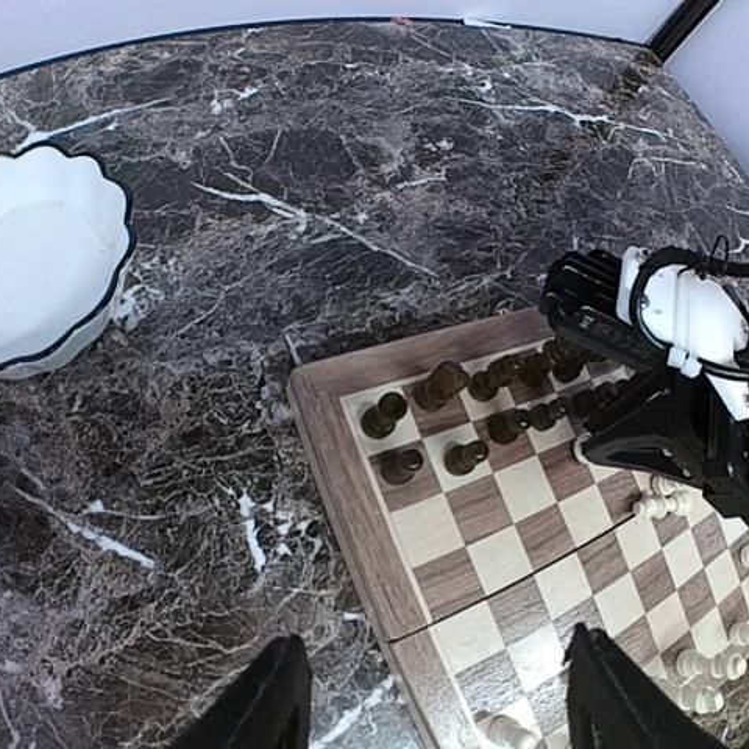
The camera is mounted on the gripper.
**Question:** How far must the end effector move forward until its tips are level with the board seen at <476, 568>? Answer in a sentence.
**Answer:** The approach-axis offset between the TCP and the board seen at <476, 568> is 13.5 cm.

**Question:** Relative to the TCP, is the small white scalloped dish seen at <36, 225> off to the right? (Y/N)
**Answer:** N

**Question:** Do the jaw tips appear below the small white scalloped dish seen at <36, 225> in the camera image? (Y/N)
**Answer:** Y.

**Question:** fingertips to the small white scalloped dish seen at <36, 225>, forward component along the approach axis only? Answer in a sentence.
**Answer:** In the gripper's forward direction, the gap from the tips to the small white scalloped dish seen at <36, 225> measures 20.3 cm.

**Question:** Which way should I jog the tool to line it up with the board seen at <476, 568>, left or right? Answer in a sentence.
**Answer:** Horizontally, the board seen at <476, 568> is offset from the gripper to the right.

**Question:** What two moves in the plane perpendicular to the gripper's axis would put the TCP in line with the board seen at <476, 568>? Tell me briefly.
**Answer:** It's 2.2 cm to the right and 10.7 cm down.

